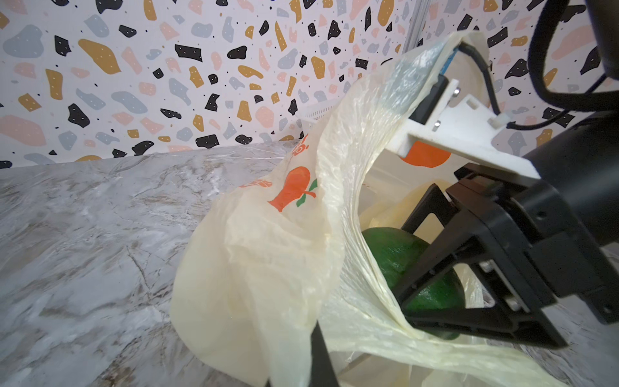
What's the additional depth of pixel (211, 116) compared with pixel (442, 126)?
44.5 centimetres.
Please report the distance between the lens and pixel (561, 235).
9.2 centimetres.
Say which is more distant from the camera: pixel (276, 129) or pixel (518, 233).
Pixel (276, 129).
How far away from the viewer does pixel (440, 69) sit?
12.0 centimetres.
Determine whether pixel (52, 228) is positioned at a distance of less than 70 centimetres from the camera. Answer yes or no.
Yes.
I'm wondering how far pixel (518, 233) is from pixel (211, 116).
63.2 centimetres.
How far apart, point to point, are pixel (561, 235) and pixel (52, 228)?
54.3 centimetres.
